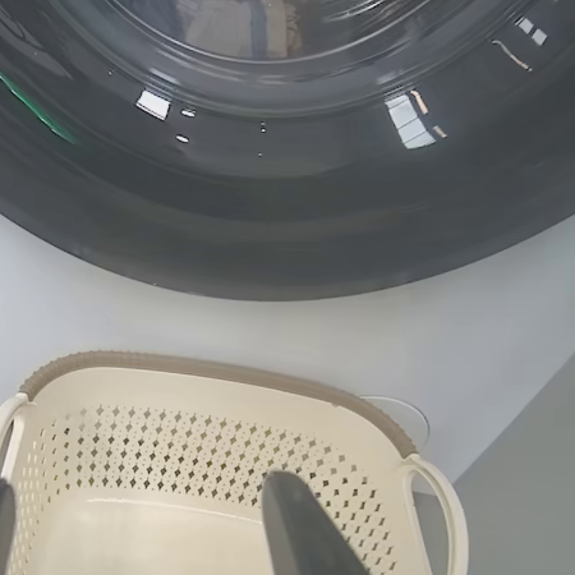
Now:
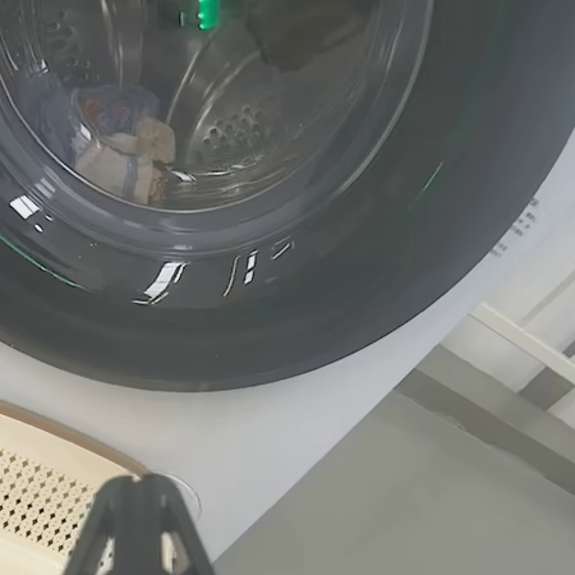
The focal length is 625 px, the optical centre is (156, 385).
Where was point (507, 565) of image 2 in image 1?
out of view
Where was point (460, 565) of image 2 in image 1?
out of view
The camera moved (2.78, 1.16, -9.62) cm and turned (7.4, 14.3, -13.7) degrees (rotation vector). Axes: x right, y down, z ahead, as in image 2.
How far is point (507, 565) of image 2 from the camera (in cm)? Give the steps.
In image 1: out of view, so can't triangulate
Depth ≈ 108.4 cm
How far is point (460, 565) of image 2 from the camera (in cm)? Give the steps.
In image 1: out of view, so can't triangulate
Depth ≈ 100.0 cm
